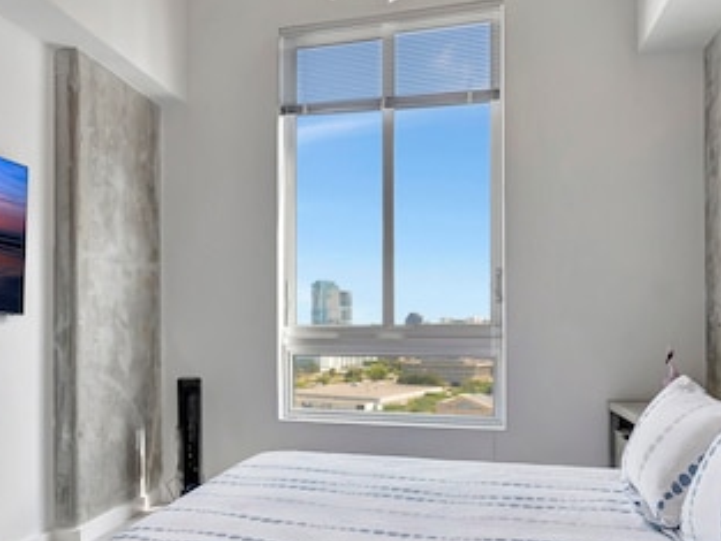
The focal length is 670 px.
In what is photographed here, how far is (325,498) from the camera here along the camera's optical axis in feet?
6.40

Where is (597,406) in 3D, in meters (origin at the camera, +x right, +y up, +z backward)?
(1.24, -0.73, -3.61)

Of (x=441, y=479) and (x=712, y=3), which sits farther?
(x=712, y=3)

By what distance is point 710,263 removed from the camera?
353 cm

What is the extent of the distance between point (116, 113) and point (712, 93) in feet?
10.1

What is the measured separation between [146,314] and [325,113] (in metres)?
1.64

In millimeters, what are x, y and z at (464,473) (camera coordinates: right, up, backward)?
(355, -715, -2320)

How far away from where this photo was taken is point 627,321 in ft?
12.0

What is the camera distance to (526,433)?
3.67 metres

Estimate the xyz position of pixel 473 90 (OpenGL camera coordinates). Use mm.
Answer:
(621, 1005, -3965)

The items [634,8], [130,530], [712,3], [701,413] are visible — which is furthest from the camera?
[634,8]

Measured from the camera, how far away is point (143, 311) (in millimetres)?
3902

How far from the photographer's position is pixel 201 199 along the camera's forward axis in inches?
162

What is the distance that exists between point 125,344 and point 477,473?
224cm

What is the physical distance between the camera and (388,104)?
405 centimetres

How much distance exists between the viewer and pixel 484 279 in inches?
152

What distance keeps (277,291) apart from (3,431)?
1.70 m

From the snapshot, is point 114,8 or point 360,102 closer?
point 114,8

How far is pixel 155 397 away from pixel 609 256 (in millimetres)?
2731

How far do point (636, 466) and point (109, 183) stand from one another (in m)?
2.89

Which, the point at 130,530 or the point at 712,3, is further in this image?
the point at 712,3

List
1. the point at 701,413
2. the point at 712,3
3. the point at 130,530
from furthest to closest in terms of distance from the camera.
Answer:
1. the point at 712,3
2. the point at 701,413
3. the point at 130,530

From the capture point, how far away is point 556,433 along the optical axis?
3.63 meters
